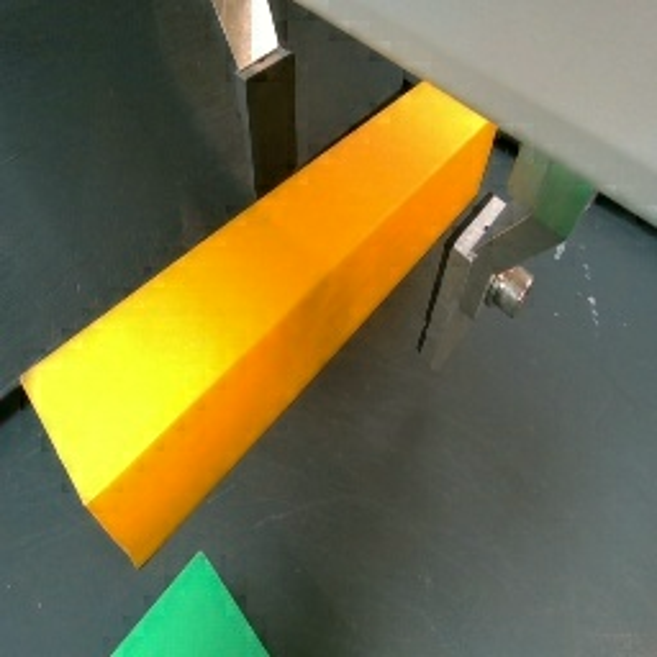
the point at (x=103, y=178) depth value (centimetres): 15
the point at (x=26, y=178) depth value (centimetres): 14
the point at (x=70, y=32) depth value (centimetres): 14
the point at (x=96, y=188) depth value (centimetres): 15
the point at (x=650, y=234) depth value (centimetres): 20
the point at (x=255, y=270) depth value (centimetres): 13
